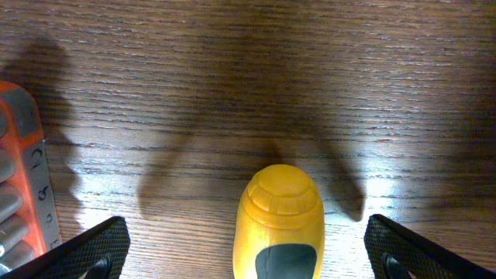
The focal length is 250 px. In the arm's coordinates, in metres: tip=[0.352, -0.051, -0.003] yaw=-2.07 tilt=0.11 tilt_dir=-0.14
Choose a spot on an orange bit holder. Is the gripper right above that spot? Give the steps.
Orange bit holder: at (19, 178)
Spot straight below the gripper: (246, 229)
Offset right in the picture ≈ -0.078 m
Offset up in the picture ≈ 0.022 m
Picture right, in the arm's axes = (cos(yaw), sin(yaw)) = (cos(-2.07), sin(-2.07)) = (-0.479, -0.878)
Picture up, in the arm's axes = (-sin(yaw), cos(yaw)) = (0.878, -0.479)
Move = offset right × picture right + offset up × picture up = -0.078 × (-0.479, -0.878) + 0.022 × (0.878, -0.479) = (0.057, 0.058) m
Target = tip + move = (0.352, -0.051) + (0.057, 0.058) = (0.409, 0.007) m
Distance to move = √(0.057² + 0.058²) = 0.081 m
Lined up (within 0.02 m)? 0.081 ≥ 0.02, so no
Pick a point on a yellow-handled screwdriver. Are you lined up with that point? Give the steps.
Yellow-handled screwdriver: at (279, 225)
Spot straight below the gripper: (246, 229)
Offset right in the picture ≈ 0.010 m
Offset up in the picture ≈ 0.019 m
Picture right, in the arm's axes = (cos(yaw), sin(yaw)) = (cos(-2.07), sin(-2.07)) = (-0.479, -0.878)
Picture up, in the arm's axes = (-sin(yaw), cos(yaw)) = (0.878, -0.479)
Move = offset right × picture right + offset up × picture up = 0.010 × (-0.479, -0.878) + 0.019 × (0.878, -0.479) = (0.012, -0.018) m
Target = tip + move = (0.352, -0.051) + (0.012, -0.018) = (0.364, -0.069) m
Distance to move = √(0.012² + (-0.018)²) = 0.022 m
Lined up (within 0.02 m)? 0.022 ≥ 0.02, so no
